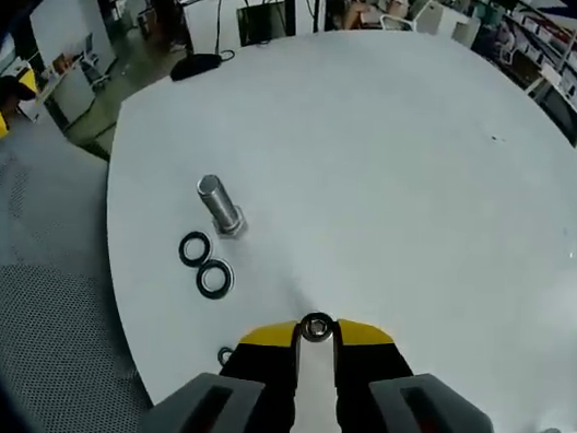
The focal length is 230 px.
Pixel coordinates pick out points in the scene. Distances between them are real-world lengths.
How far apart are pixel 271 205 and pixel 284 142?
0.282 ft

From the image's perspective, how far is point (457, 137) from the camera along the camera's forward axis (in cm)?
26.6

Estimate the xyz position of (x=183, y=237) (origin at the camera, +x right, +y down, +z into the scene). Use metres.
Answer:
(-0.106, 0.021, 0.215)

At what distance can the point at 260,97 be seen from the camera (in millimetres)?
313

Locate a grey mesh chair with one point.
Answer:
(37,319)

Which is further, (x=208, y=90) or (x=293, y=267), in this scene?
(x=208, y=90)

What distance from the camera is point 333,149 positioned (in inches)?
10.04

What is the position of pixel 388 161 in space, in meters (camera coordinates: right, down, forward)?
(0.115, -0.065, 0.245)

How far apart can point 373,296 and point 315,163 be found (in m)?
0.149

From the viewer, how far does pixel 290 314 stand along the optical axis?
0.177 metres

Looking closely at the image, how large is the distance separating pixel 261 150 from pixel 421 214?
19.1 cm

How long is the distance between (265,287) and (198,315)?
67mm

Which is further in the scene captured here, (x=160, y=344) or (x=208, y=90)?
(x=208, y=90)

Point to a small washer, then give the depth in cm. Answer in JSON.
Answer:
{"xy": [316, 327], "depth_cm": 11.7}

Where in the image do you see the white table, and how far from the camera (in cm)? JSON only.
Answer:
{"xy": [410, 155], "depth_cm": 24.8}

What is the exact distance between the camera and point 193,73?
0.375 m

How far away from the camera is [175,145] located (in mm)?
278

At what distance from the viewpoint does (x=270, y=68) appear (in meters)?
0.362

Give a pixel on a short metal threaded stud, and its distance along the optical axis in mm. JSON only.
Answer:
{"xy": [220, 203], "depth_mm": 169}

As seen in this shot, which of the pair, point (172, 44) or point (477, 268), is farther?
point (172, 44)

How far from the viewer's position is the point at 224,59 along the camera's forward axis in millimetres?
401
